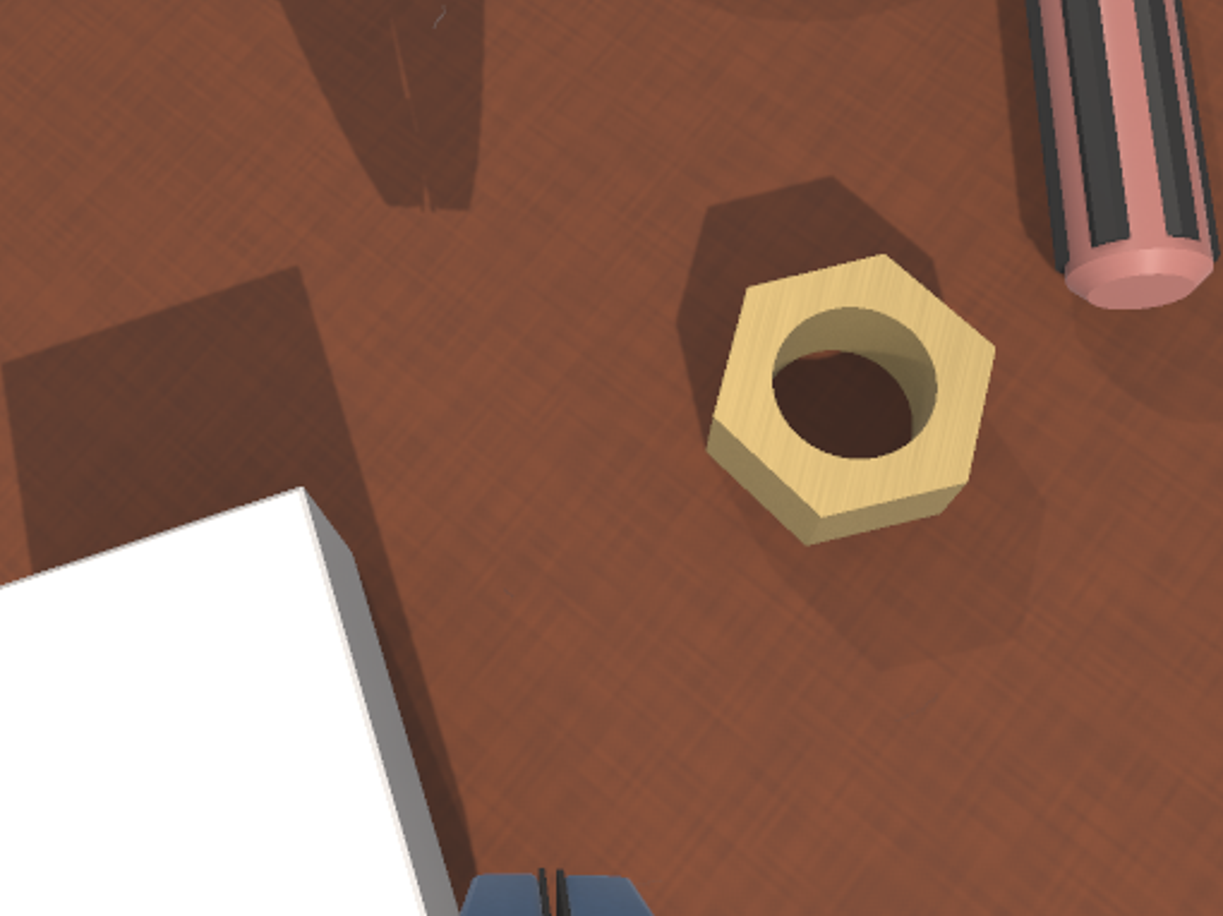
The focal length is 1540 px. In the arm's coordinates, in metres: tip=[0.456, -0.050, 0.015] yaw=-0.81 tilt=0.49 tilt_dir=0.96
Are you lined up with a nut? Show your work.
Nut: pixel (886, 336)
Where the gripper would land: (574, 899)
Gap right in the image ≈ 0.052 m
Gap up in the image ≈ 0.086 m
Image right, in the arm's axes = (cos(yaw), sin(yaw)) = (cos(-0.81), sin(-0.81)) = (0.689, -0.724)
Image up, in the arm's axes = (-sin(yaw), cos(yaw)) = (0.724, 0.689)
Move = gap right × image right + gap up × image up = 0.052 × (0.689, -0.724) + 0.086 × (0.724, 0.689) = (0.098, 0.022) m
Goal = tip + move = (0.456, -0.050) + (0.098, 0.022) = (0.554, -0.028) m
Distance to move = √(0.098² + 0.022²) = 0.100 m
Lined up (within 0.02 m)? 0.100 ≥ 0.02, so no
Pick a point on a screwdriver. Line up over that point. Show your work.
Screwdriver: pixel (1113, 73)
Where the gripper would land: (574, 899)
Gap right in the image ≈ 0.089 m
Gap up in the image ≈ 0.127 m
Image right, in the arm's axes = (cos(yaw), sin(yaw)) = (cos(-0.81), sin(-0.81)) = (0.689, -0.724)
Image up, in the arm's axes = (-sin(yaw), cos(yaw)) = (0.724, 0.689)
Move = gap right × image right + gap up × image up = 0.089 × (0.689, -0.724) + 0.127 × (0.724, 0.689) = (0.153, 0.023) m
Goal = tip + move = (0.456, -0.050) + (0.153, 0.023) = (0.609, -0.027) m
Distance to move = √(0.153² + 0.023²) = 0.155 m
Lined up before the move (within 0.02 m)? 0.155 ≥ 0.02, so no
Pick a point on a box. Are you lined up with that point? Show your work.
Box: pixel (190, 732)
Where the gripper would land: (574, 899)
Gap right in the image ≈ -0.050 m
Gap up in the image ≈ 0.020 m
Image right, in the arm's axes = (cos(yaw), sin(yaw)) = (cos(-0.81), sin(-0.81)) = (0.689, -0.724)
Image up, in the arm's axes = (-sin(yaw), cos(yaw)) = (0.724, 0.689)
Move = gap right × image right + gap up × image up = -0.050 × (0.689, -0.724) + 0.020 × (0.724, 0.689) = (-0.020, 0.050) m
Goal = tip + move = (0.456, -0.050) + (-0.020, 0.050) = (0.436, 0.000) m
Distance to move = √((-0.020)² + 0.050²) = 0.054 m
Lined up (within 0.02 m)? 0.054 ≥ 0.02, so no
